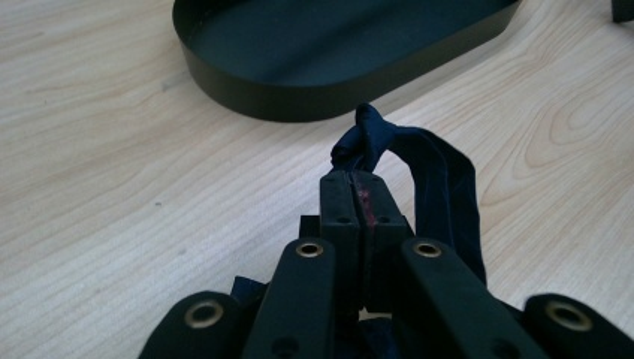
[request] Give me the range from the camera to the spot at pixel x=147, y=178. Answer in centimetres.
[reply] 17.5 centimetres
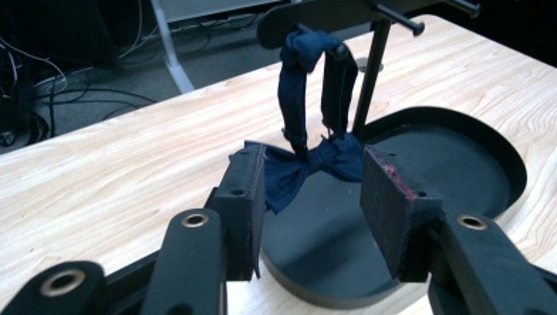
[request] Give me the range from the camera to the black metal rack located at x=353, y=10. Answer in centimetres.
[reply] 19.9 centimetres
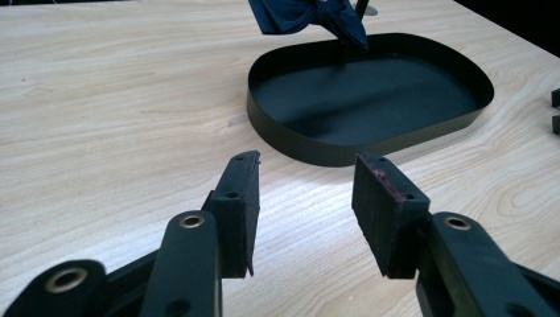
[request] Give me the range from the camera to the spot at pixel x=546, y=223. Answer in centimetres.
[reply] 24.9 centimetres
